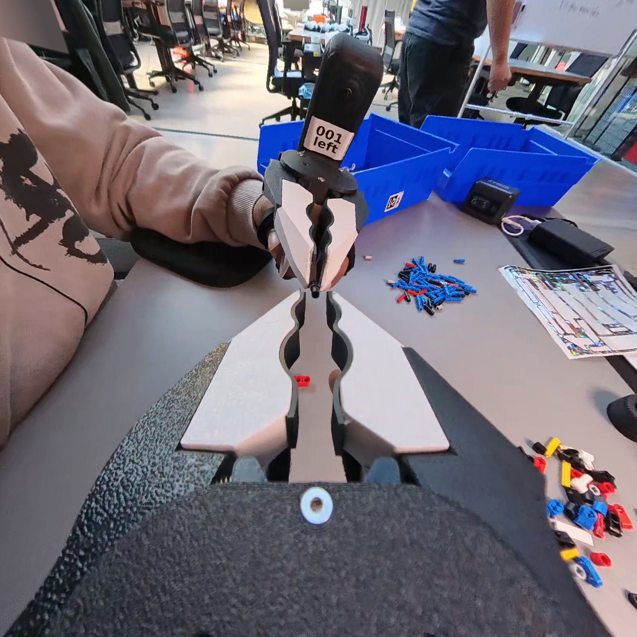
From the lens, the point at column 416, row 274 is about 14.9 in away.
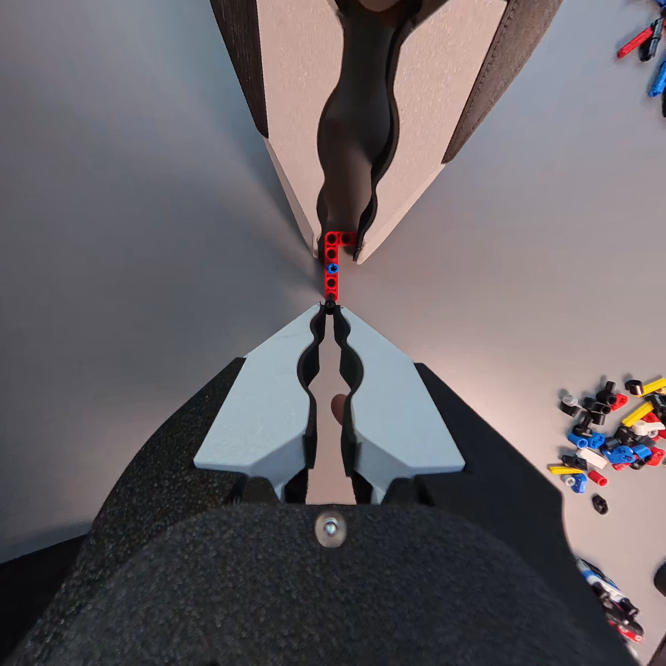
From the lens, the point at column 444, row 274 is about 6.7 in away.
